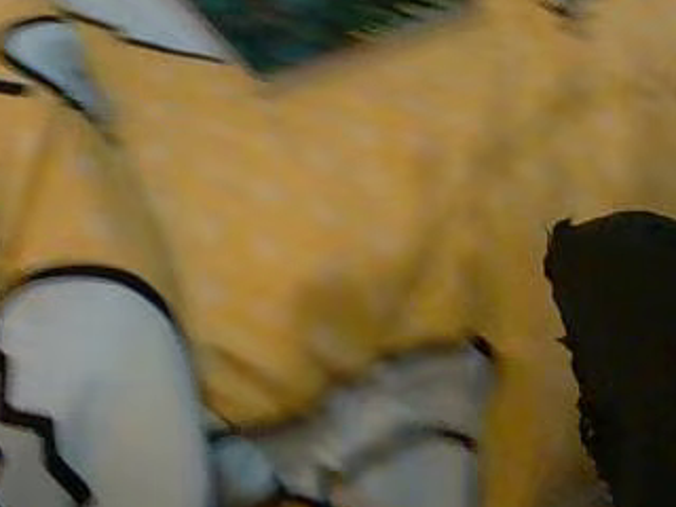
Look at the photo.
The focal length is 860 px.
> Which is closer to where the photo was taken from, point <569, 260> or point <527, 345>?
point <569, 260>
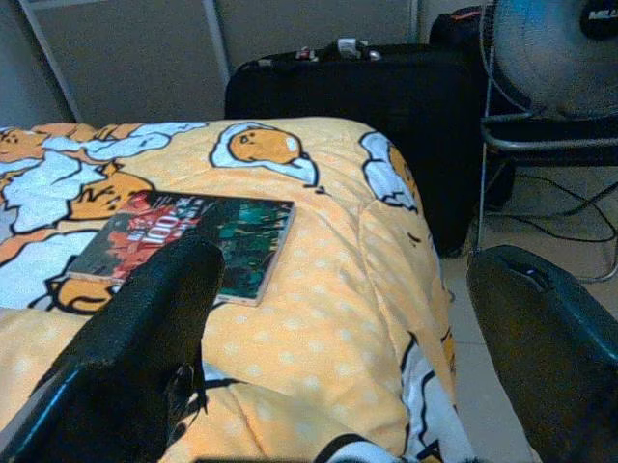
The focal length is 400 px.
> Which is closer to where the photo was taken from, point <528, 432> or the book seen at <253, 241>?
point <528, 432>
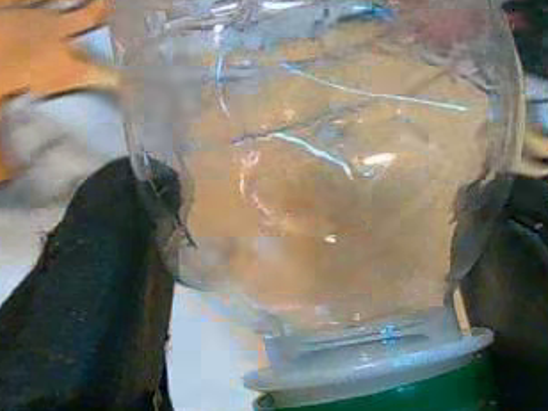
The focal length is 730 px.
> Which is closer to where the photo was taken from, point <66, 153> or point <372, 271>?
point <372, 271>
